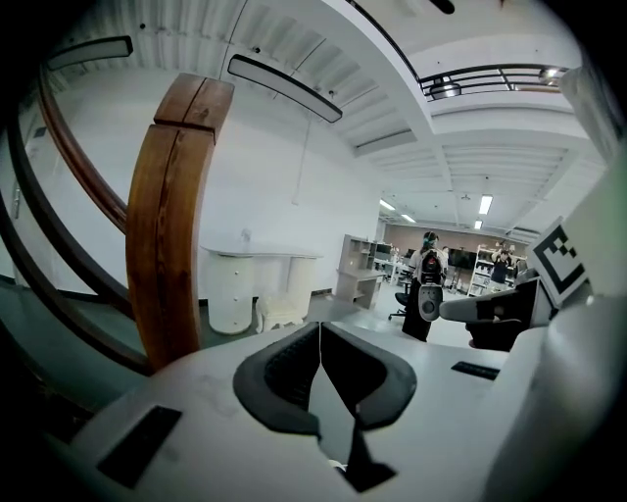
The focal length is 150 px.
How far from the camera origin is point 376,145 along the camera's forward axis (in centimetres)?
184.1

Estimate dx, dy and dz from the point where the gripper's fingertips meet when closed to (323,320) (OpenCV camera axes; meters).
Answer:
(0.080, 0.735, 1.471)

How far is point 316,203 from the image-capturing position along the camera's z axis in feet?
6.292

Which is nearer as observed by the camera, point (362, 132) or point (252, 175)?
point (252, 175)

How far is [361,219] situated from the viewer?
2551 millimetres

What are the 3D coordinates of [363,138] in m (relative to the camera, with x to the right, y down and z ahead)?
(0.735, -1.718, 1.897)

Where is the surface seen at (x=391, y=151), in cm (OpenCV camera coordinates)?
(123.8, -163.1, 201.3)

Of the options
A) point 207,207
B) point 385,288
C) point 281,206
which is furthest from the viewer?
point 385,288

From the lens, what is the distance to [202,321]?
1089mm

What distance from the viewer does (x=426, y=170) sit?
7.098ft

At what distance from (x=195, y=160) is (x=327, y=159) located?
2044mm

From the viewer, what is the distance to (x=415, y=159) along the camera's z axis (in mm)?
1986

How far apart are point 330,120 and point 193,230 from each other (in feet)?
5.640

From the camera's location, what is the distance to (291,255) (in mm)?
1276

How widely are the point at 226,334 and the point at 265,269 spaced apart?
82.9 cm

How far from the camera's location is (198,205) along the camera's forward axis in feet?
0.841

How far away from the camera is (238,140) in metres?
1.206

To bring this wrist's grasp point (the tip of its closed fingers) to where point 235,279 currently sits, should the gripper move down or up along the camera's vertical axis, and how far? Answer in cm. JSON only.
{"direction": "down", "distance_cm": 16.2}

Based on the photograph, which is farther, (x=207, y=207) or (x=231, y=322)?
(x=207, y=207)

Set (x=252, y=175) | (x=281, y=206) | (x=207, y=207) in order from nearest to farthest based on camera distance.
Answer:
1. (x=207, y=207)
2. (x=252, y=175)
3. (x=281, y=206)

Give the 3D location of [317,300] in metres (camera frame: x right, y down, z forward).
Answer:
(0.028, 0.719, 2.060)

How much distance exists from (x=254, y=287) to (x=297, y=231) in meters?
0.851

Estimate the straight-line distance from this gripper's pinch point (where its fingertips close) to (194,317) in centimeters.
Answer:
33.5

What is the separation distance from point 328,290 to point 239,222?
1.682 metres

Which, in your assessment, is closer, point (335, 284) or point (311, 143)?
point (311, 143)

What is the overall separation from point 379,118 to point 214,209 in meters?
2.179

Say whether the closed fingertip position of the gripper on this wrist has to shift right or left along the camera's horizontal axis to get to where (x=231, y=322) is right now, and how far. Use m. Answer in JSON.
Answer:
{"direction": "left", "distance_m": 0.685}
